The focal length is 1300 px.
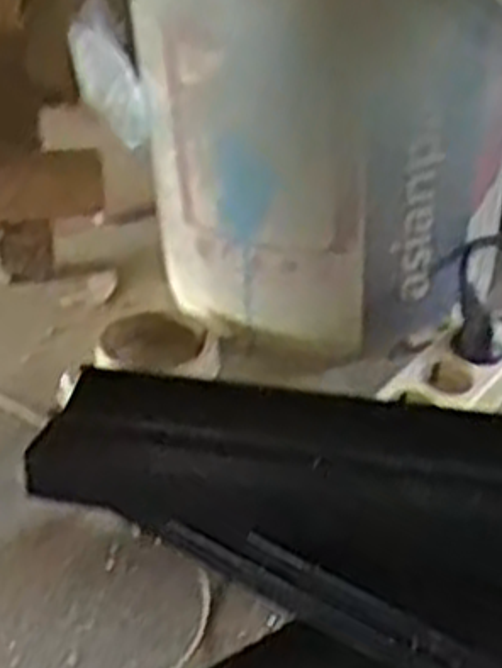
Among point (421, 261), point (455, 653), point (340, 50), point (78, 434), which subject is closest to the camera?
point (455, 653)

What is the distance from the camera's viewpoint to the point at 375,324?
984 mm

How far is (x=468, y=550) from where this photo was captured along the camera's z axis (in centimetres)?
70.1

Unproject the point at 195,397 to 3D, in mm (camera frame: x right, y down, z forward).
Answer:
(-33, 38, 778)

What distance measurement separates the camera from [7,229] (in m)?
1.09

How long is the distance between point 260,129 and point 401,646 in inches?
15.26

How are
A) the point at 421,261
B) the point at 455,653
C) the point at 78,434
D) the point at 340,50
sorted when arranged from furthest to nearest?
the point at 421,261, the point at 340,50, the point at 78,434, the point at 455,653

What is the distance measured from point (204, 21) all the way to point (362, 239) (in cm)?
18.9

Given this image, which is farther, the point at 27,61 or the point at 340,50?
the point at 27,61

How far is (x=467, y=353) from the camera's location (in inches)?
36.10

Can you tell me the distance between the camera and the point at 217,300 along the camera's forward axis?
1.01m

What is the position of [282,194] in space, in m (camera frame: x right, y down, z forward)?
(0.022, -0.097, 0.933)

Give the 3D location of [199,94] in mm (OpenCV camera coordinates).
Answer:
(-34, -160, 908)

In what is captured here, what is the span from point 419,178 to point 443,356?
132 mm

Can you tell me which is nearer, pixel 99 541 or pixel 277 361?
pixel 99 541

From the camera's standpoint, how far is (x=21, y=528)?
84.0 cm

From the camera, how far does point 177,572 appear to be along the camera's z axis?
79.1 cm

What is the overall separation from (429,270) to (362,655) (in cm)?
36.4

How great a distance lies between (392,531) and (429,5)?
0.35 m

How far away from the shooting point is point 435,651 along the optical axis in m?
0.67

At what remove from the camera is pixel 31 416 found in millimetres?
927
